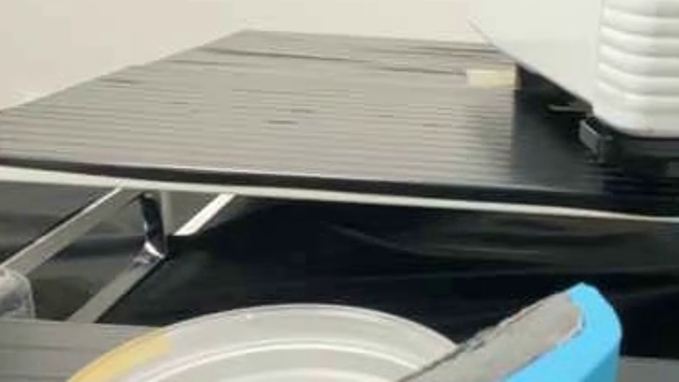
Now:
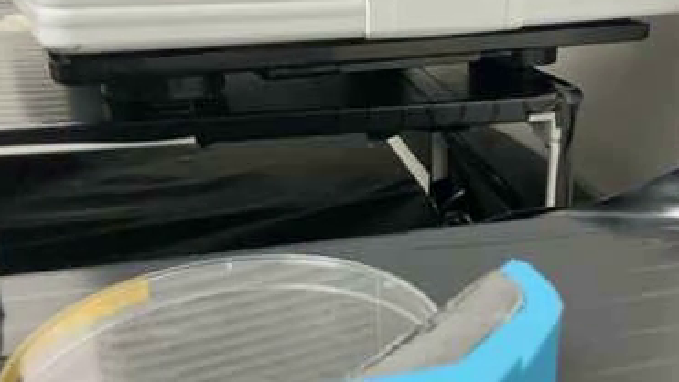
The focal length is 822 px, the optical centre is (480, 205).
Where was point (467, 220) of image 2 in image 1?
out of view
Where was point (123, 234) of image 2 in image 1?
[531, 280]
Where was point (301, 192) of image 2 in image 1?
out of view
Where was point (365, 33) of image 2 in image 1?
out of view
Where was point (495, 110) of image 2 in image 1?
out of view
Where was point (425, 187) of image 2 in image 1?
out of view
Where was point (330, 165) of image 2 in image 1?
out of view
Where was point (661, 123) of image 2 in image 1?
out of view
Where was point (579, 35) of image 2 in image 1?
out of view
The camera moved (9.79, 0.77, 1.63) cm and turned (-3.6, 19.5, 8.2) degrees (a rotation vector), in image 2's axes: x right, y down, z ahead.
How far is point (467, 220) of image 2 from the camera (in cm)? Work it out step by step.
Match in image 1: out of view, so can't triangulate
Depth: about 68.7 cm
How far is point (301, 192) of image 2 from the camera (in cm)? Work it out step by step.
Match in image 1: out of view, so can't triangulate
Depth: about 75.5 cm
